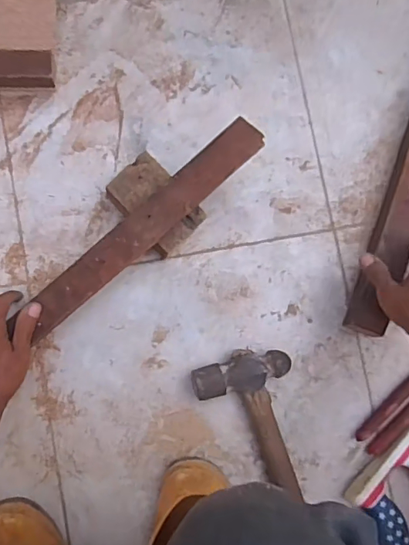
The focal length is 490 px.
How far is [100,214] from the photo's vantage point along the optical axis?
62.4cm

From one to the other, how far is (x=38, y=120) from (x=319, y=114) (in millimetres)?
374

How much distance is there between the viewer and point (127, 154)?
2.096ft

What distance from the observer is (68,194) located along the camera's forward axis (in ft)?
2.04

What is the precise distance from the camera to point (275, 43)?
2.270 feet

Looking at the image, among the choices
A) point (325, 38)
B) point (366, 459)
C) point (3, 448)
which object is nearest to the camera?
point (3, 448)

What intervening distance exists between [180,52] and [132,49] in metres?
0.06

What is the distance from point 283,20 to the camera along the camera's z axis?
2.288ft

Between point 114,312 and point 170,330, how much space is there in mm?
74

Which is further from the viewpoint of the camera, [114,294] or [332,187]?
[332,187]

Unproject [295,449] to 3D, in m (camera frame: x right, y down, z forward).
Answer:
(0.108, 0.221, 0.630)

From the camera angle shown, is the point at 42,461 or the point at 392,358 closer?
the point at 42,461

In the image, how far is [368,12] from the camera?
71.5 cm

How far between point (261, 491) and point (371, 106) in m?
0.57

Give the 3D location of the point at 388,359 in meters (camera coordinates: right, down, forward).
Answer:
(0.226, 0.111, 0.660)

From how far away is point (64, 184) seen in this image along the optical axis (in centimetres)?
62.1

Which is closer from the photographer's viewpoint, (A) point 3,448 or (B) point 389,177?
(A) point 3,448

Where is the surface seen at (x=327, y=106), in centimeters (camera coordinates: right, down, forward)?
(15.7, -22.0, 69.1)

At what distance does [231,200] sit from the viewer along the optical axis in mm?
652

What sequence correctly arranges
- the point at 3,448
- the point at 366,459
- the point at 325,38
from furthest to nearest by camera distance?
the point at 325,38 > the point at 366,459 > the point at 3,448

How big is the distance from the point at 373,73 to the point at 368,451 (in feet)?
1.61

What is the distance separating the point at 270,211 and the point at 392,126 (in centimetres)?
20.3

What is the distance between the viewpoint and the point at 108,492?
0.59 m
